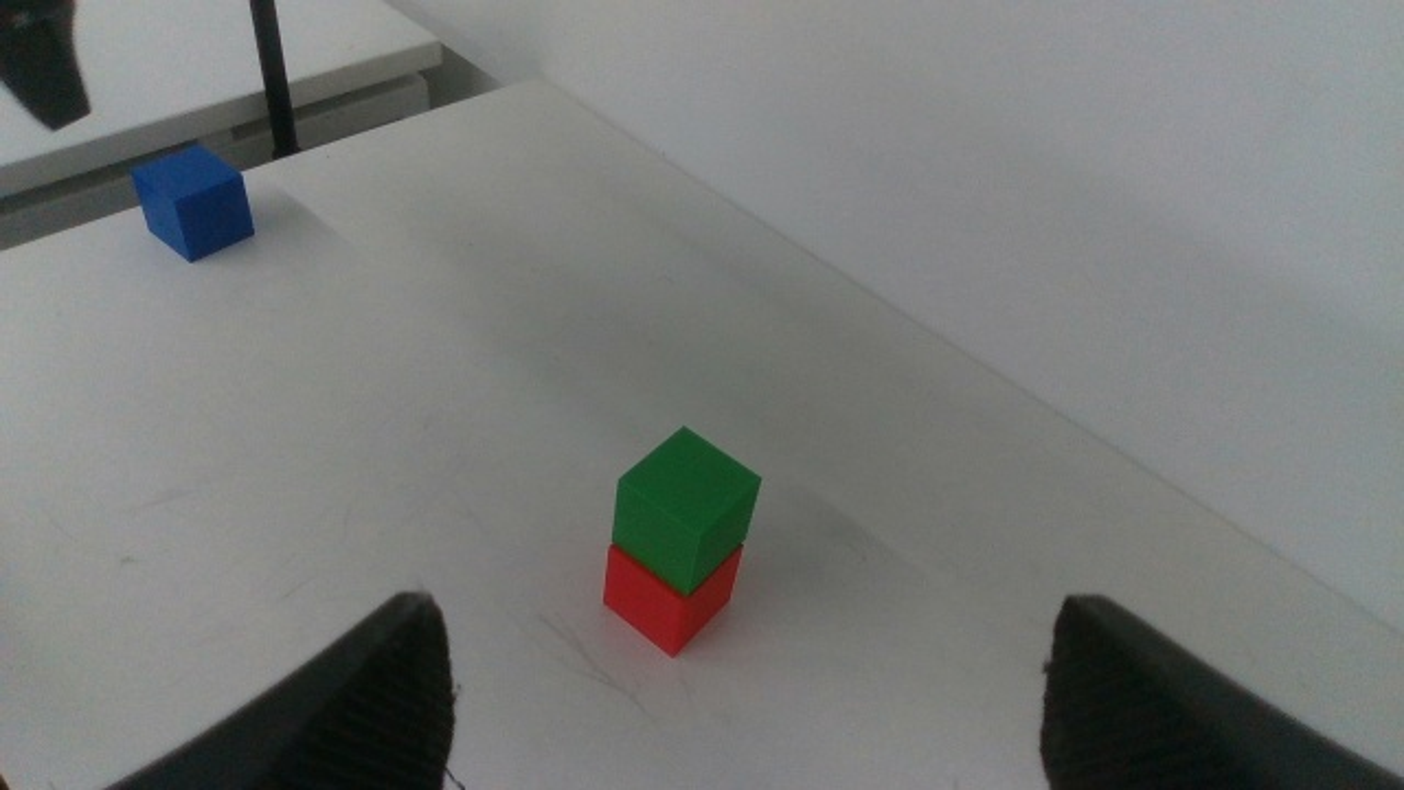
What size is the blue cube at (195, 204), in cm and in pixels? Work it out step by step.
Physical size ≈ 7.3 cm
Edge pixels: (176, 153), (214, 253)
Size in pixels = √((214 − 176)² + (253 − 153)²) = 107 px
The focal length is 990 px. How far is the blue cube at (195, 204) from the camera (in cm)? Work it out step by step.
Distance from the camera = focal length × physical size / size in pixels = 990 × 7.3 / 107 = 67.5 cm
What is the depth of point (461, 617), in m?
0.537
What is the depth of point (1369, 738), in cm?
56.1
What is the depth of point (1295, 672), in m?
0.587
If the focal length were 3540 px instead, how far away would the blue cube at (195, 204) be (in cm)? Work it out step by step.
Distance from the camera = focal length × physical size / size in pixels = 3540 × 7.3 / 107 = 241.5 cm
